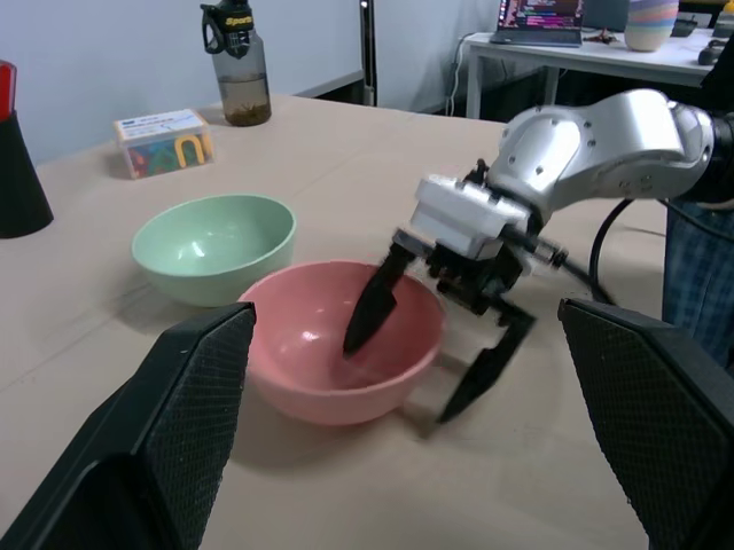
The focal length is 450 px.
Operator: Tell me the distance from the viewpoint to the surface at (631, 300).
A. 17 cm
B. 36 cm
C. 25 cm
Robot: B.
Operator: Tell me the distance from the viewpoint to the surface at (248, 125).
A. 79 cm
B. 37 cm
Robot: A.
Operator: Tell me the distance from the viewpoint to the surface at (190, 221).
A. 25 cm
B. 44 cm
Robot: B.
